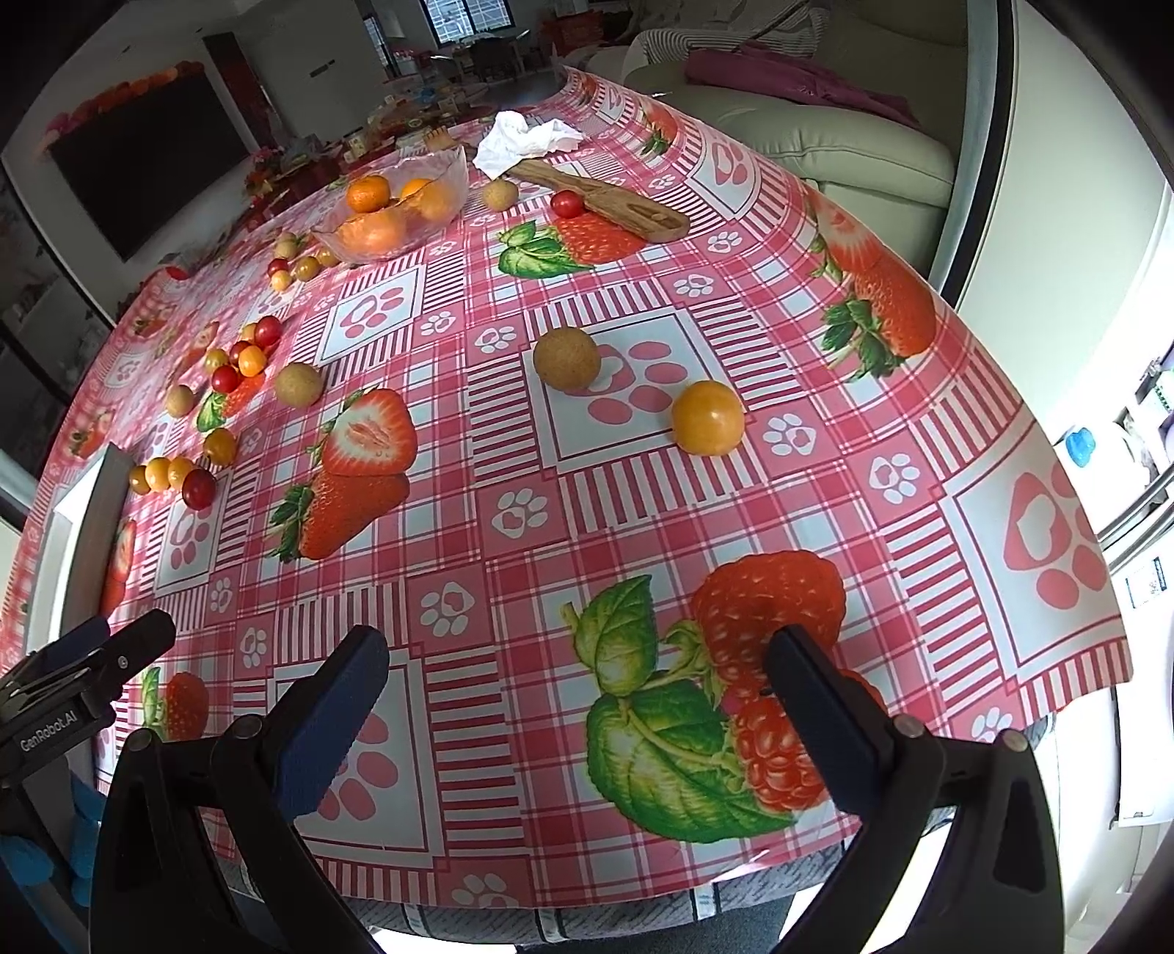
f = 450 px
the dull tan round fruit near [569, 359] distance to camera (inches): 6
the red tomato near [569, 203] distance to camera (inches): 9
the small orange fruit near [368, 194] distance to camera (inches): 10
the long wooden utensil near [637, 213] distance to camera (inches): 9
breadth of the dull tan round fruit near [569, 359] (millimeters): 25
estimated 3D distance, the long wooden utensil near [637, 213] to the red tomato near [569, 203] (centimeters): 5
